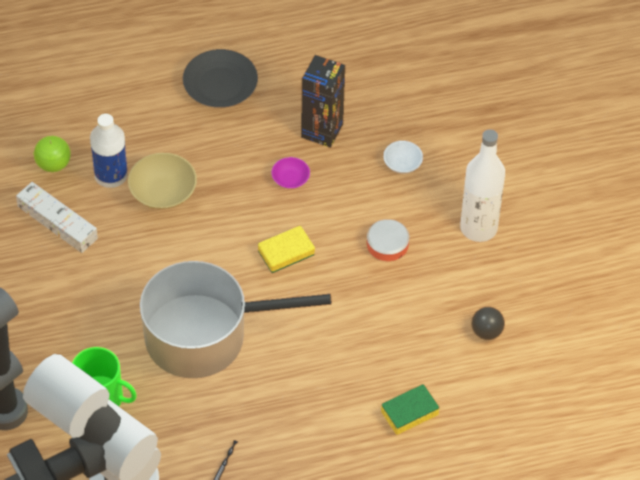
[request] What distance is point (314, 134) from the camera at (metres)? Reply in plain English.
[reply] Point (314, 134) lies at roughly 4.68 m from the camera.
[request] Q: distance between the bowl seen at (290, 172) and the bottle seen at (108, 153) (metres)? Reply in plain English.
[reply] A string stretched from the bowl seen at (290, 172) to the bottle seen at (108, 153) would measure 0.38 m.
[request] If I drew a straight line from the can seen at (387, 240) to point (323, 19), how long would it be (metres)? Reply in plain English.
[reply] distance from the can seen at (387, 240) to point (323, 19) is roughly 0.62 m
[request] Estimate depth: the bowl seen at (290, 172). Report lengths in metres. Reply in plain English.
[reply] The distance between the lens and the bowl seen at (290, 172) is 4.65 m.
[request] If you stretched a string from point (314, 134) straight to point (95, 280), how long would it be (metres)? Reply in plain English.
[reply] A straight line from point (314, 134) to point (95, 280) would be 0.56 m long.
